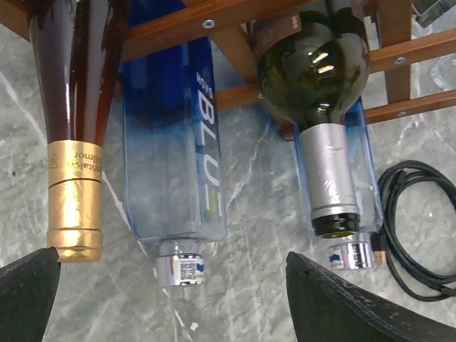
Which direction and how far sideways to align the fingertips with the gold cap located at [73, 236]? A rough figure will do. Answer: Left: 2 in
the depth at the blue bottle located at [173, 169]? A rough figure will do. Answer: 11 in
Determine the left-right offset of the dark wine bottle located at [310, 44] from the fingertips. A rough figure will do. Answer: Right: 3 in
The dark wine bottle located at [310, 44]: still ahead of the fingertips after they advance 3 in in the direction they face? Answer: Yes
